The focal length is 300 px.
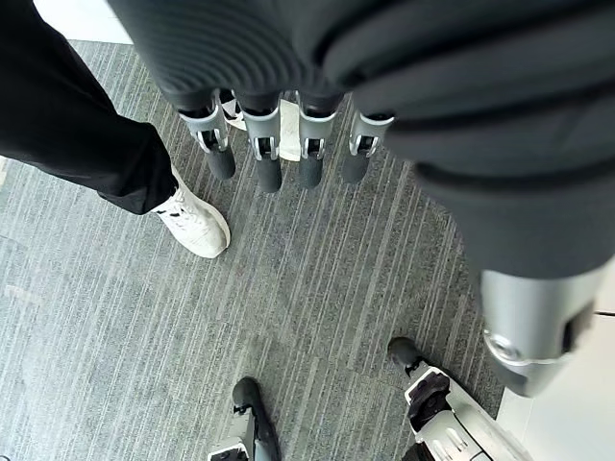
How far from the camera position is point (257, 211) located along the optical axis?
0.66 metres

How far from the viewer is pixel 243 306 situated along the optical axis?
66.1cm

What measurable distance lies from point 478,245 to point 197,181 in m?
0.71

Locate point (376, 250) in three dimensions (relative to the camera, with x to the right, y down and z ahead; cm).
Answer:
(12.6, 0.5, 61.0)

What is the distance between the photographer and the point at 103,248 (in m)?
0.73

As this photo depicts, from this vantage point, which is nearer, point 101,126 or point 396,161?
point 101,126

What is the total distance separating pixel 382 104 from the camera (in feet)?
0.21

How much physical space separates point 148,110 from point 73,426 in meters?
0.78

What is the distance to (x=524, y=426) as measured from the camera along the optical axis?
18.19 inches

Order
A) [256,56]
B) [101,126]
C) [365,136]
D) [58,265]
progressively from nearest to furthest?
1. [256,56]
2. [365,136]
3. [101,126]
4. [58,265]

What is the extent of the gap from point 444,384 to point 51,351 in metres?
0.90

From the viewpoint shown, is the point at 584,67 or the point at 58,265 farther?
the point at 58,265

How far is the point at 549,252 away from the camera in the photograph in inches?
2.48

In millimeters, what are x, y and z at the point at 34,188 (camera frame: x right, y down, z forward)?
(-726, -153, 778)

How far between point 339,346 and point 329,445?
0.20 metres

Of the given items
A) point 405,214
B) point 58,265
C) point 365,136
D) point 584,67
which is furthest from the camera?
point 58,265

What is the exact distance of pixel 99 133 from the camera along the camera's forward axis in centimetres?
36.1

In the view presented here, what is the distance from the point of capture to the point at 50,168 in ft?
1.15

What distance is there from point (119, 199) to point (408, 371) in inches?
21.95

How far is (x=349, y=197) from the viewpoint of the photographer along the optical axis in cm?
62.6

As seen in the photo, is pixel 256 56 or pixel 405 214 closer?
pixel 256 56

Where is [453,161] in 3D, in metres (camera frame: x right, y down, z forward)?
(0.028, -0.017, 0.061)

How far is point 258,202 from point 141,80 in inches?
16.82
